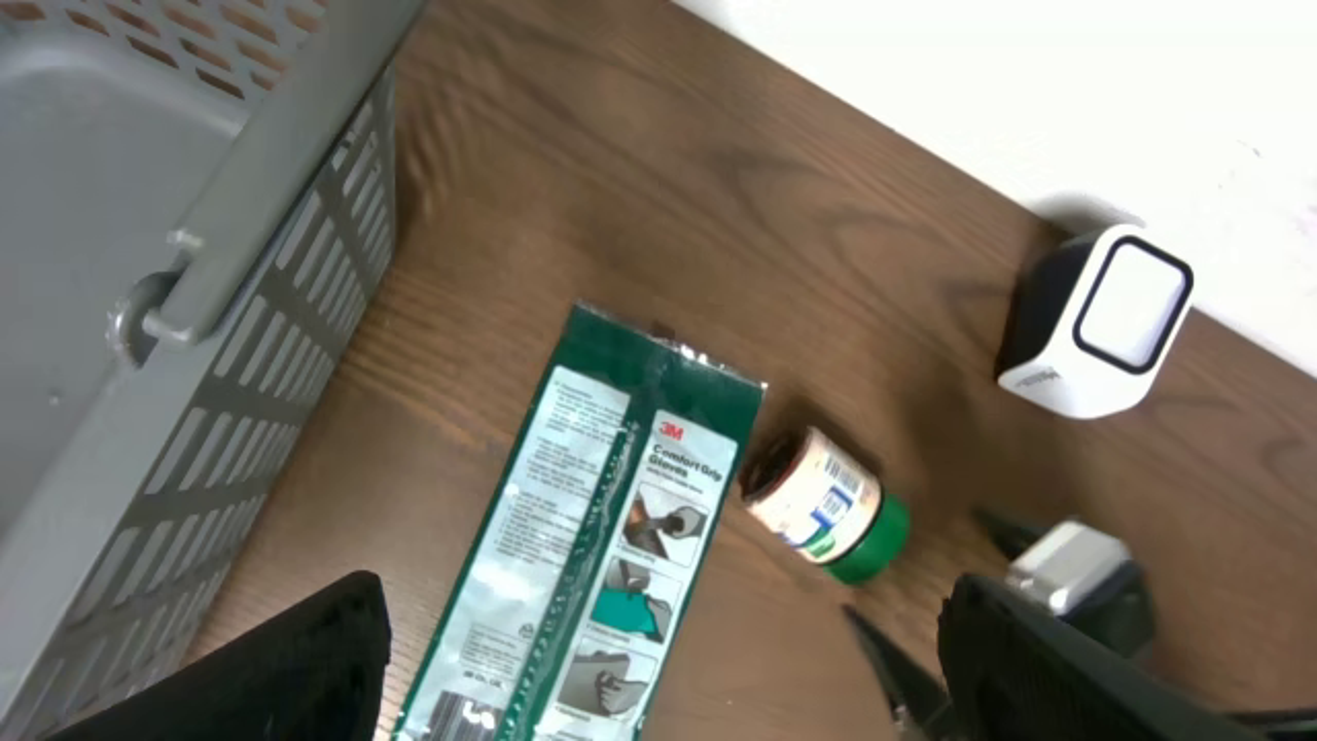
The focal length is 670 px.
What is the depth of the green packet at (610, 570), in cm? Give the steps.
Physical span: about 13.6 cm
Endpoints: (484, 519), (688, 602)
Apparent span = sqrt((688 - 484)^2 + (602 - 519)^2) = 220 px
Depth = focal length * physical span / apparent span = 670 * 13.6 / 220 = 41.4 cm
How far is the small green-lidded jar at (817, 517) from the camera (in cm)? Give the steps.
Physical span: about 6.3 cm
Endpoints: (793, 546), (860, 466)
Apparent span = sqrt((860 - 793)^2 + (546 - 466)^2) = 104 px
Depth = focal length * physical span / apparent span = 670 * 6.3 / 104 = 40.6 cm
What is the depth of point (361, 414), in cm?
39.6
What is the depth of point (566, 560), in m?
0.399
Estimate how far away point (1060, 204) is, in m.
0.529
